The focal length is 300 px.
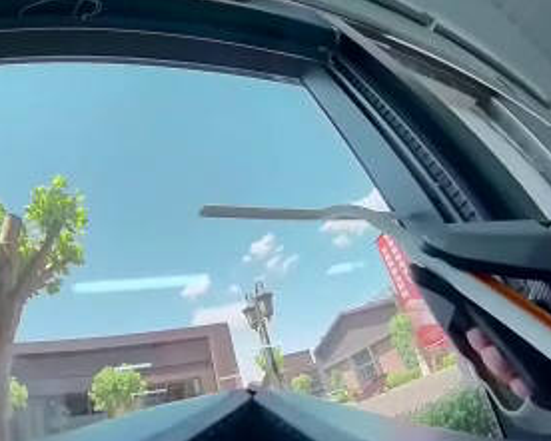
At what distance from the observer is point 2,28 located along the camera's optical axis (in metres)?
0.26

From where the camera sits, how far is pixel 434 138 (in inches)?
13.44

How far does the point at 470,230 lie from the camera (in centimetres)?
14.9

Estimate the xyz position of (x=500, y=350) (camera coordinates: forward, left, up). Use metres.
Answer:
(0.122, -0.110, -0.060)

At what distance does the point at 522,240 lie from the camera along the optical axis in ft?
0.43

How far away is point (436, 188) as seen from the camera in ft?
1.03

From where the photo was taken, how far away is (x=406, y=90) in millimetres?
386

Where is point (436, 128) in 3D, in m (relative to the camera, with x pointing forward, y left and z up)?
(0.346, -0.196, 0.114)

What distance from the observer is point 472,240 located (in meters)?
0.14

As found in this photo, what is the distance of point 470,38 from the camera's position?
1.35 m

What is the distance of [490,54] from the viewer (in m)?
1.46

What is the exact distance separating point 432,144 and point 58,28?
0.48 meters

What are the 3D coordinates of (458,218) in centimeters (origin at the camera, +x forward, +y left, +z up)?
(28.8, -18.7, 0.4)
